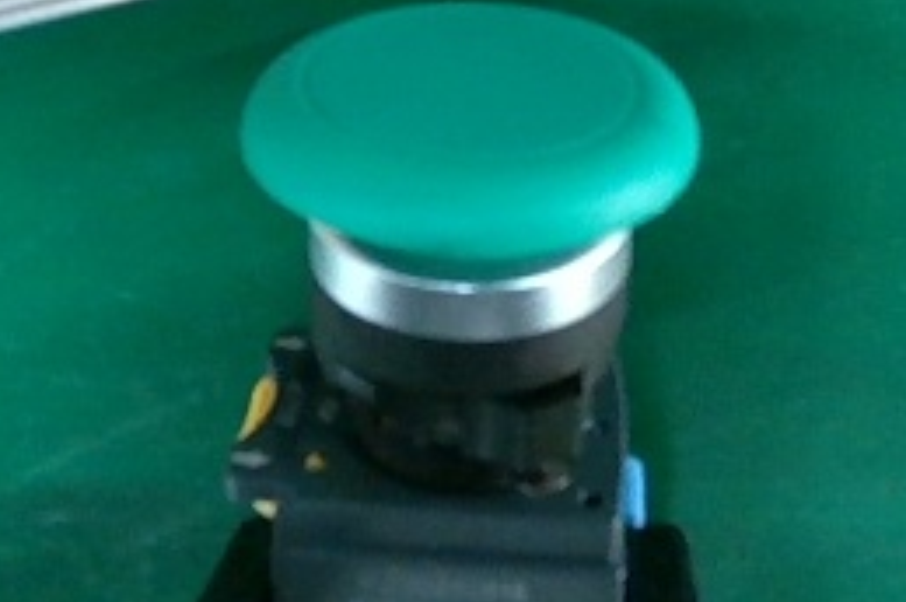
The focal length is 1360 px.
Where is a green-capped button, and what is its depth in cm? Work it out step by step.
Pixel: (459, 134)
Edge pixels: (243, 138), (697, 138)
Size in pixels = 697 - 243 = 454 px
Actual size ≈ 4.1 cm
Depth = focal length · actual size / size in pixels = 1360 · 4.1 / 454 = 12.3 cm
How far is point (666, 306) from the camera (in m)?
0.154
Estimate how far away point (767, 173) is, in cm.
15.0
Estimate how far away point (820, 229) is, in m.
0.151
